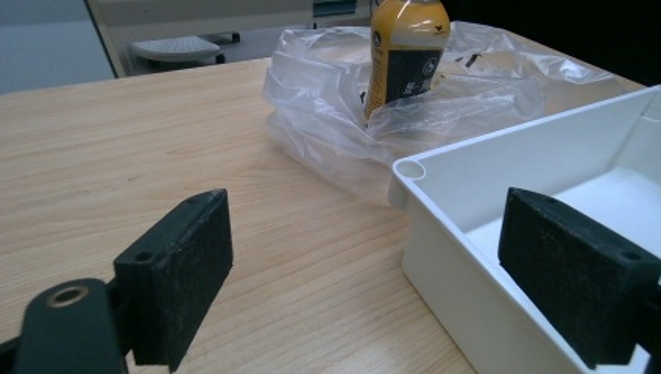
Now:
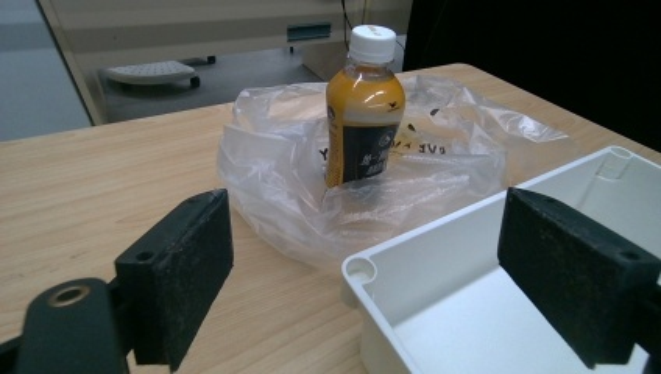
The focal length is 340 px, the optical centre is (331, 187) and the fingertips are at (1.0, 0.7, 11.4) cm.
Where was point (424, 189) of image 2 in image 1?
[470, 105]
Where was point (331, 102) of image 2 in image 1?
[377, 27]
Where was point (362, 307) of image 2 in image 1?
[413, 199]
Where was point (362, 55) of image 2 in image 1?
out of view
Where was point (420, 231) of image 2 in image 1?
[467, 143]
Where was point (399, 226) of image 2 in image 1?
[447, 137]
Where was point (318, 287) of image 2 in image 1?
[359, 212]
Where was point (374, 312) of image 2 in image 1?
[426, 200]
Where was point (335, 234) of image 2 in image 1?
[384, 142]
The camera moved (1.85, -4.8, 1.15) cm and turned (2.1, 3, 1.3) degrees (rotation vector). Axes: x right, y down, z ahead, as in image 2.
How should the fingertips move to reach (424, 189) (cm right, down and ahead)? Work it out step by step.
Same point in image 1: (470, 105)
Lens distortion: small
With the camera's turn undone = (470, 105) rotated by (-2.1, -3, -1.3) degrees = (447, 117)
Disparity in y = 117 - 189 = -72 px
Pixels from centre = 117 - 187 = -70 px
Depth = (focal length * move down - pixels from centre * move ahead) / disparity = (340 * (-4.8) - (-70) * 1.15) / (-72) = (-1632 - (-80.5)) / (-72) = -1551.5 / (-72) = 21.5 cm
Right of the camera = (x - centre x) * depth / focal length = (424 - 331) * 21.5 / 340 = 5.9 cm
Down from the camera = (y - centre y) * depth / focal length = (189 - 187) * 21.5 / 340 = 0.1 cm
Offset = (right, down, depth) - fingertips = (5.9, 0.1, 21.5) - (1.0, 0.7, 11.4) = (4.9, -0.6, 10.1) cm
If I closed now, would that point be between the fingertips? no
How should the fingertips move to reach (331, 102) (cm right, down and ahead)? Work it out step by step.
Same point in image 1: (377, 27)
Lens distortion: small
With the camera's turn undone = (377, 27) rotated by (-2.1, -3, -1.3) degrees = (355, 42)
Disparity in y = 42 - 102 = -60 px
Pixels from centre = 42 - 187 = -145 px
Depth = (focal length * move down - pixels from centre * move ahead) / disparity = (340 * (-4.8) - (-145) * 1.15) / (-60) = (-1632 - (-166.75)) / (-60) = -1465.25 / (-60) = 24.4 cm
Right of the camera = (x - centre x) * depth / focal length = (331 - 331) * 24.4 / 340 = 0.0 cm
Down from the camera = (y - centre y) * depth / focal length = (102 - 187) * 24.4 / 340 = -6.1 cm
Offset = (right, down, depth) - fingertips = (0.0, -6.1, 24.4) - (1.0, 0.7, 11.4) = (-1.0, -6.8, 13.0) cm
If I closed now, would that point be between the fingertips? no
